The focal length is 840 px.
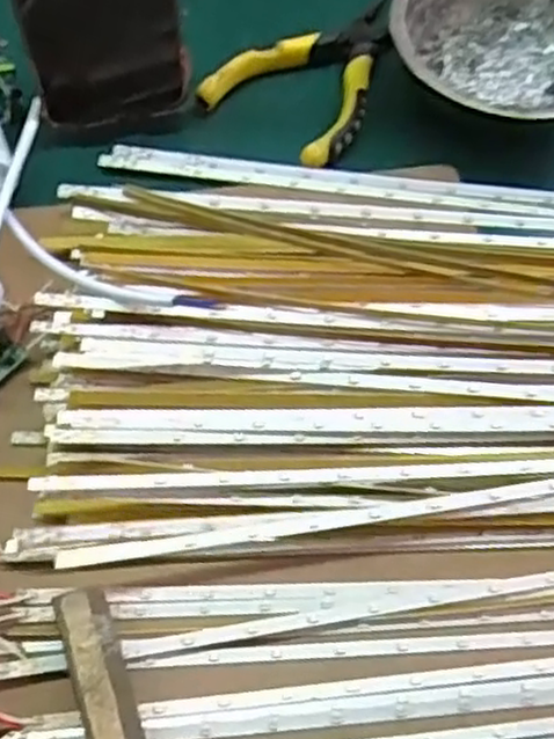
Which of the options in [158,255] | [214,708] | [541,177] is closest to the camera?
[214,708]

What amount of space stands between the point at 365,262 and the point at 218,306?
7.6 cm

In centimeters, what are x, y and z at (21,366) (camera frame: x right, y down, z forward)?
(-11.6, -0.1, 37.9)

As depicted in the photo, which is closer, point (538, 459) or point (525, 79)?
point (538, 459)

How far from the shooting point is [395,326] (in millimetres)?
377

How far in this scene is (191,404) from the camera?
0.350 m

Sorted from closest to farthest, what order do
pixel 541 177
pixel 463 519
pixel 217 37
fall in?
pixel 463 519
pixel 541 177
pixel 217 37

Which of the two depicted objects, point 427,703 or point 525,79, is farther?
point 525,79

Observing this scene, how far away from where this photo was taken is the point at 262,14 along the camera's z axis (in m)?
0.526

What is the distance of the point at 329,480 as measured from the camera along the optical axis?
0.344 metres

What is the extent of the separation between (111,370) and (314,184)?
16.1cm

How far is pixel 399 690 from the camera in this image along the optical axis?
1.038 feet

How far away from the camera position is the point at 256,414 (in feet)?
1.150

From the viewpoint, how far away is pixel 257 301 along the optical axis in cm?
37.8

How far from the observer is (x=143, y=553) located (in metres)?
0.322

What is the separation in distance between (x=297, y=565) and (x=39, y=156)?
251mm

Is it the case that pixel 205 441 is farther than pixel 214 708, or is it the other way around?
pixel 205 441

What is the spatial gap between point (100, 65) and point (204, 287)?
18.7cm

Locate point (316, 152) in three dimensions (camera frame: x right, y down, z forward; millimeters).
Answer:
(21, -111, 450)

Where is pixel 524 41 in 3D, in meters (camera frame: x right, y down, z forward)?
(0.140, -0.185, 0.503)

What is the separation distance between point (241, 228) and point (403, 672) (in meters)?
0.217

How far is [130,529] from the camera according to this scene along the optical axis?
1.074ft

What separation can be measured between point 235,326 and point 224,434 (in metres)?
0.050
